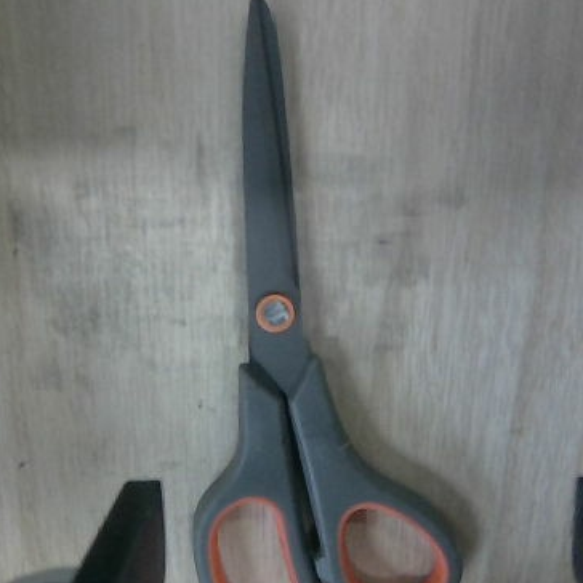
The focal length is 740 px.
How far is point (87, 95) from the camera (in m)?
0.19
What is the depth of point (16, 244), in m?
0.20
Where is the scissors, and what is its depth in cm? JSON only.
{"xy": [297, 466], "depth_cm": 21.7}
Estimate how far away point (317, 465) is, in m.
0.21
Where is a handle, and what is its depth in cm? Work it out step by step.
Position in the image: (261, 474)
Opposite edges: (194, 538), (305, 512)
Size in pixels = √((305 - 194)² + (538 - 512)²) = 114 px
Actual size ≈ 3.3 cm
Distance = focal length × actual size / size in pixels = 740 × 3.3 / 114 = 21.4 cm
